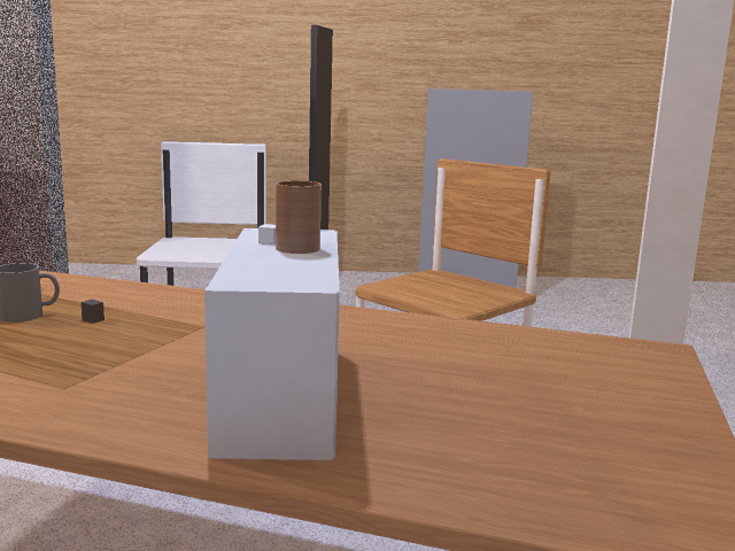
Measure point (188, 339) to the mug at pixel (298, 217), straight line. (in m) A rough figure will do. About 0.43 metres.
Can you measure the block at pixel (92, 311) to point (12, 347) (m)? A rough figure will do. About 0.18 metres.
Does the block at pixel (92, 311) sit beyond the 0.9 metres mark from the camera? Yes.
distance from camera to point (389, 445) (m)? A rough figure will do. About 1.00 metres.
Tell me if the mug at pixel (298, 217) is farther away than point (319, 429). Yes.
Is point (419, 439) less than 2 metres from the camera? Yes.
